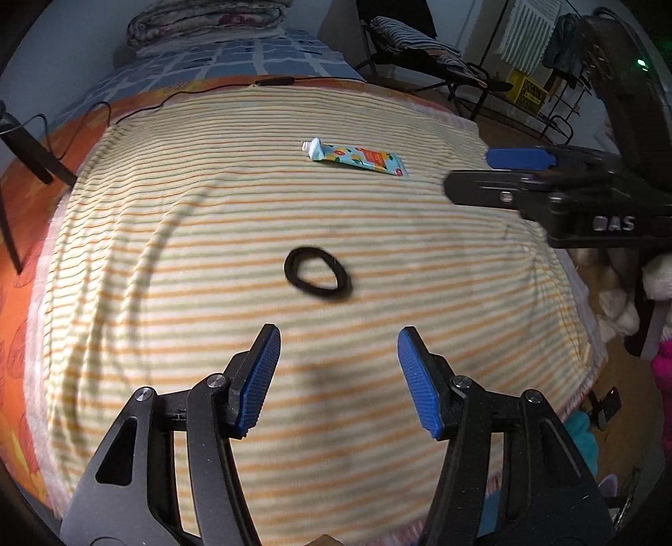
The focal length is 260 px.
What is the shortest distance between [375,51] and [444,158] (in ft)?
3.839

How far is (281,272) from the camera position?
0.167 meters

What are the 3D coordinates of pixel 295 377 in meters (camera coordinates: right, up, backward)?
(-0.023, -0.063, -0.135)

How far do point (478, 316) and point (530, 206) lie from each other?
0.116 meters

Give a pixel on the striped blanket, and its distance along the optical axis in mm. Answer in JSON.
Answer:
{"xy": [167, 272], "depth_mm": 148}

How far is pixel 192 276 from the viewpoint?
15.1cm

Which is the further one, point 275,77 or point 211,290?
point 275,77

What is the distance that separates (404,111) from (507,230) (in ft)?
0.809

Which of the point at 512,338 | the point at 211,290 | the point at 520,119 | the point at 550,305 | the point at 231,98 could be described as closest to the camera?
the point at 211,290

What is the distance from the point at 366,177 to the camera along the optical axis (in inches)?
9.29

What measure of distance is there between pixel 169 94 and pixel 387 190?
424 mm

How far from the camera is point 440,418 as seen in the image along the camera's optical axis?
6.3 cm

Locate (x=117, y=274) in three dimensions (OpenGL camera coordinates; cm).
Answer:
(-15.5, -0.6, -13.5)

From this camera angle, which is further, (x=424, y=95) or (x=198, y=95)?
(x=424, y=95)

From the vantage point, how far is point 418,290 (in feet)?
0.596

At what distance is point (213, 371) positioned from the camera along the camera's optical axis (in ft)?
0.413

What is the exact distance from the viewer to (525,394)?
0.062 m

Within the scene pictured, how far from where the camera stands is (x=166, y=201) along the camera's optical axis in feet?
0.579
